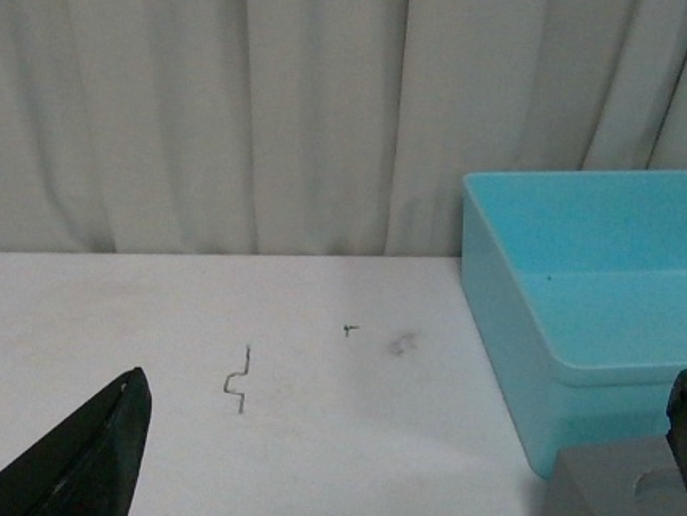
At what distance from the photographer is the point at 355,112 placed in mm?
515

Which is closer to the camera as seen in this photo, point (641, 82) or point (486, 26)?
point (486, 26)

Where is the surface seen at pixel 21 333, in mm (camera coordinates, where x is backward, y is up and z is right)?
(-507, -60, -258)

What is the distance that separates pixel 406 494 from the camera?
389mm

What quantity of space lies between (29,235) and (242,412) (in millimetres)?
294

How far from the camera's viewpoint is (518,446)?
420mm

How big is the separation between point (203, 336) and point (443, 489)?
222mm

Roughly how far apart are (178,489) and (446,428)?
17.7cm

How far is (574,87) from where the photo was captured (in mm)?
520

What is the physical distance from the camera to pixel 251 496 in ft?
1.269

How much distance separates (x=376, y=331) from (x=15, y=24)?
0.365 m

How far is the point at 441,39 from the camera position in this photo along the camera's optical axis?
1.538 ft

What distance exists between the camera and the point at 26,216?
57.1 cm

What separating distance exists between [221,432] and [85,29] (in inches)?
12.10

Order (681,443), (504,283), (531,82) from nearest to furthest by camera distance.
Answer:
1. (681,443)
2. (504,283)
3. (531,82)

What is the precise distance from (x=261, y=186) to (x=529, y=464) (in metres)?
0.308

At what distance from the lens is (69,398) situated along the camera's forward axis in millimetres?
452

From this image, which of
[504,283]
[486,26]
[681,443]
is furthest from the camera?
[486,26]

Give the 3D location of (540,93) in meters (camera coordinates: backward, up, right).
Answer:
(-0.522, 0.135, 0.162)

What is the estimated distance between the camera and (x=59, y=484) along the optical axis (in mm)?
74

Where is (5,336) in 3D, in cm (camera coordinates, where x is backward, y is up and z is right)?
(-50.4, -6.2, -26.9)

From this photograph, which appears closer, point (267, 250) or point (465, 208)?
point (465, 208)

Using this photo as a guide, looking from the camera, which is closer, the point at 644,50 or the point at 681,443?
the point at 681,443
